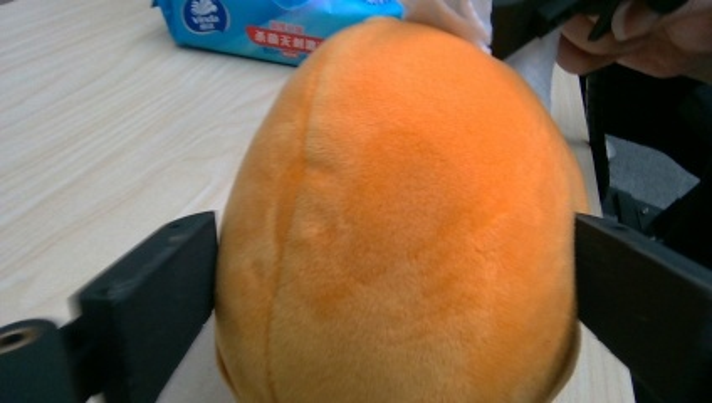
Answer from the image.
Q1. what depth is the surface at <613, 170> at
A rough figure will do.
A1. Around 144 centimeters

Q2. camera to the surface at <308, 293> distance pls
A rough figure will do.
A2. Around 7 centimeters

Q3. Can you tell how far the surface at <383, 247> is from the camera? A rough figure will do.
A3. Around 6 centimeters

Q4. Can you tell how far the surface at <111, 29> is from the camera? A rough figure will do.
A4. Around 30 centimeters

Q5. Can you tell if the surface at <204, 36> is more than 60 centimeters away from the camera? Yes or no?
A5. No

